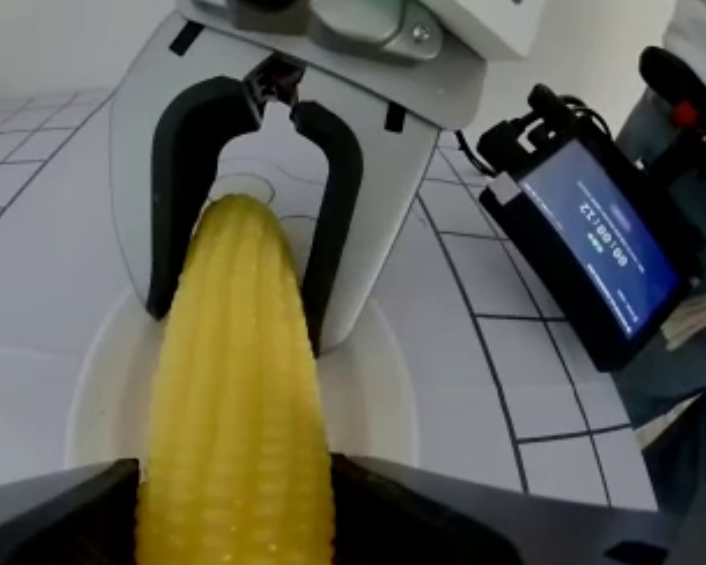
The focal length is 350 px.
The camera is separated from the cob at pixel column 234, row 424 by 7.6 cm.
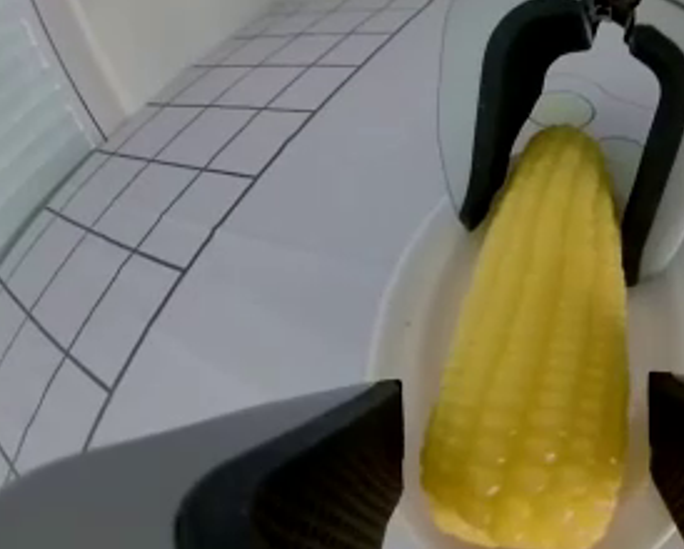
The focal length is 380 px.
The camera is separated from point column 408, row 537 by 10.9 cm.
